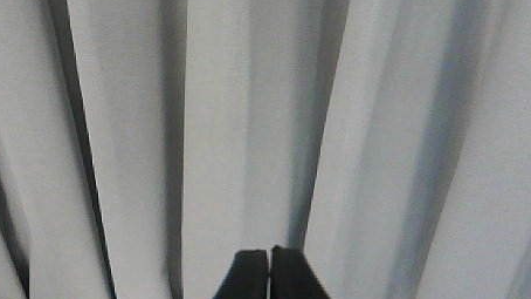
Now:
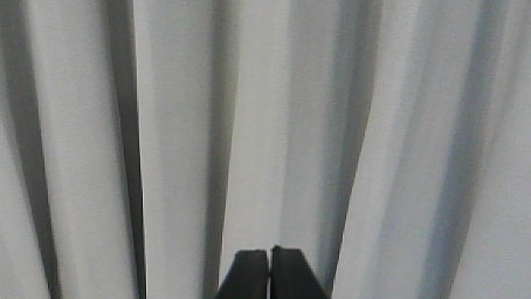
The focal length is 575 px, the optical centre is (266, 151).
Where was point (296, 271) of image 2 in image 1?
on the gripper
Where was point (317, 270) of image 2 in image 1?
[291, 199]
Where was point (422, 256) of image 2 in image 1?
[408, 181]
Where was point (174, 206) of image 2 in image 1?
[124, 133]
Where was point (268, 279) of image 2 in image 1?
on the gripper
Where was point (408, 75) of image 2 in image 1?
out of view
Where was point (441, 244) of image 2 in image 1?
[429, 168]
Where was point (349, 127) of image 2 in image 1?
[323, 34]
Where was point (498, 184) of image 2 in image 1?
[498, 98]
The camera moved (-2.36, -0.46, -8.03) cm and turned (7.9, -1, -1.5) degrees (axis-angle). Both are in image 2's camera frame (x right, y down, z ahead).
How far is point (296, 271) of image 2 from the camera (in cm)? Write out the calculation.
Match in image 1: it moves with the camera, so can't triangulate
Estimated depth ≈ 10.1 cm
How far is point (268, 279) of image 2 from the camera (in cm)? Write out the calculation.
Match in image 1: it moves with the camera, so can't triangulate
Estimated depth ≈ 9.9 cm
